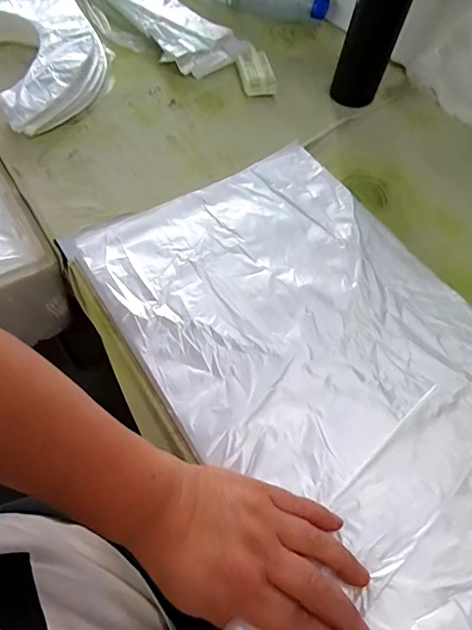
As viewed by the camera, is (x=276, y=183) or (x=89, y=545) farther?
(x=276, y=183)

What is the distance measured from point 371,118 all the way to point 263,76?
0.161 metres

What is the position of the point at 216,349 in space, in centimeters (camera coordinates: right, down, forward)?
(-1.9, 3.1, 41.1)

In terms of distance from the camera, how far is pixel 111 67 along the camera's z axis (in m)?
0.648

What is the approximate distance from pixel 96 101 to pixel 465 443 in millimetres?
590

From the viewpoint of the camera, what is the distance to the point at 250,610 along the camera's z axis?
0.289 meters

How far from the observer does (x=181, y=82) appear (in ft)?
2.155

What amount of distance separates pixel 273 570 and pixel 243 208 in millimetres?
354

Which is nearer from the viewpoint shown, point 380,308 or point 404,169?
point 380,308

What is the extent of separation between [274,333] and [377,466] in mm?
139

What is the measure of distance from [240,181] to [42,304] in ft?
0.971

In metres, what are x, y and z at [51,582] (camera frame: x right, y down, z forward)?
(-0.138, 0.197, 0.328)

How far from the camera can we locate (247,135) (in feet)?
1.966

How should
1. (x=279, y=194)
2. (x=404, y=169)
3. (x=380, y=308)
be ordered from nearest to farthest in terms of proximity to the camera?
(x=380, y=308) → (x=279, y=194) → (x=404, y=169)

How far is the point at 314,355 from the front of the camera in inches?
16.40

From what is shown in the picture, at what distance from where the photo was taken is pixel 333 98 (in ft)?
2.145

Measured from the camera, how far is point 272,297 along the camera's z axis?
447 mm

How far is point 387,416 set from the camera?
398 mm

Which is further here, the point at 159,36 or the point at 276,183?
the point at 159,36

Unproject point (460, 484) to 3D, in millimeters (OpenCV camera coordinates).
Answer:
(175, 132, 371)

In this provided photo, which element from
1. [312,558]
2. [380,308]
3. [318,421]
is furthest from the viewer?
[380,308]

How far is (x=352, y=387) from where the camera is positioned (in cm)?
41.0

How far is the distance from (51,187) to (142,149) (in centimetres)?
12.6
